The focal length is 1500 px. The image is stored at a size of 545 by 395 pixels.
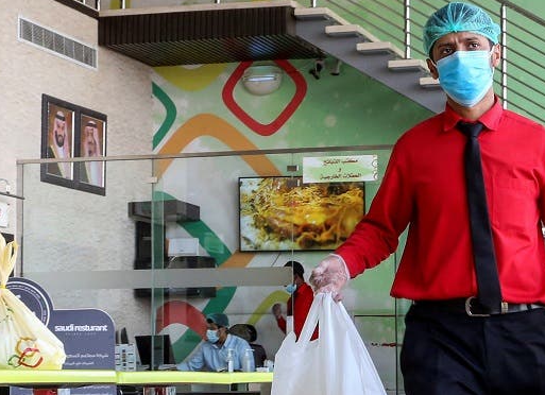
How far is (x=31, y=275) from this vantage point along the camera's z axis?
11.0 metres

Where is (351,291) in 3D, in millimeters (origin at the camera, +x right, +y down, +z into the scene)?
(534, 639, 10184)

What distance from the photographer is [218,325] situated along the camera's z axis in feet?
34.3

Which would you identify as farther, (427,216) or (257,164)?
(257,164)

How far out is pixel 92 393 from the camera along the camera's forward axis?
1024 centimetres

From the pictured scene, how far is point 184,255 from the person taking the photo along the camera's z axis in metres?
10.7

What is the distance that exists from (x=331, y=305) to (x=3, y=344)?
757 millimetres

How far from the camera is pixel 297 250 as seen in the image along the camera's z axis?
10.4m

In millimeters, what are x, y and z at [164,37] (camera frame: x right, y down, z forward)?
(-915, -1349, 12698)

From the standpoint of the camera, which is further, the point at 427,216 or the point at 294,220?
the point at 294,220

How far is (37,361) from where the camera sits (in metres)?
3.46

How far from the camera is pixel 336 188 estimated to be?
10.5 m

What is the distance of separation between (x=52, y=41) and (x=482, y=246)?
29.4ft

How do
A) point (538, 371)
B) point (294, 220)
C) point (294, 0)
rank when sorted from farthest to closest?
point (294, 0), point (294, 220), point (538, 371)

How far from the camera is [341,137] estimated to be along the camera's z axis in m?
13.2

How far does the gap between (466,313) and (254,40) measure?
31.4 feet

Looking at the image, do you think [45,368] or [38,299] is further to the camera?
[38,299]

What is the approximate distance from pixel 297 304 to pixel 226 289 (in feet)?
1.91

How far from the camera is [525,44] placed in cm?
1231

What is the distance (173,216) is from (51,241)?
3.22 ft

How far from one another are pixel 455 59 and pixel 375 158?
6.96 metres

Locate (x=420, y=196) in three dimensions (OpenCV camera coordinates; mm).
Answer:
(346, -1, 3513)

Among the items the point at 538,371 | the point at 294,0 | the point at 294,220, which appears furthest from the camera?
the point at 294,0
